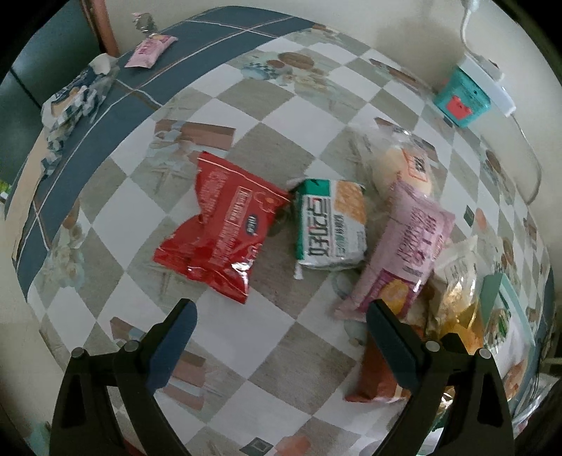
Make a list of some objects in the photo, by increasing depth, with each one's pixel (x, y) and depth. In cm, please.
- pink snack packet: [402, 261]; 12.1 cm
- red snack packet: [218, 247]; 12.2 cm
- red snack packet: [377, 382]; 12.3 cm
- green white snack packet: [332, 218]; 14.4 cm
- crumpled plastic wrapper: [389, 152]; 15.3 cm
- crumpled plastic wrapper: [171, 148]; 17.3 cm

